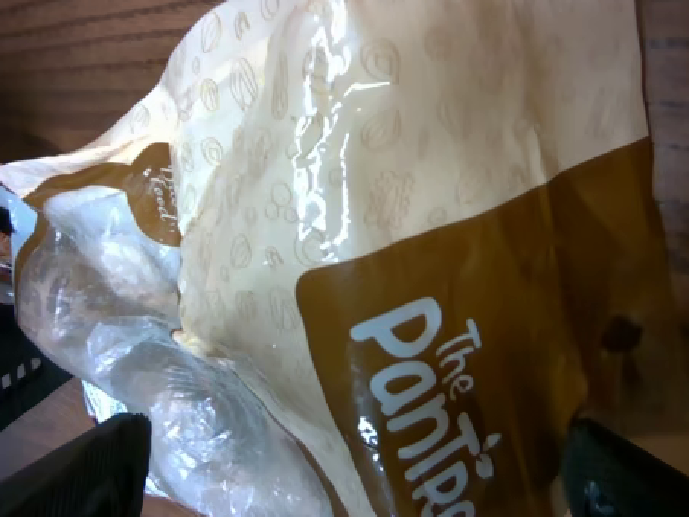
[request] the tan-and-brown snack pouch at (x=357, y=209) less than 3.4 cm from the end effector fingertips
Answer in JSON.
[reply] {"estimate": false}
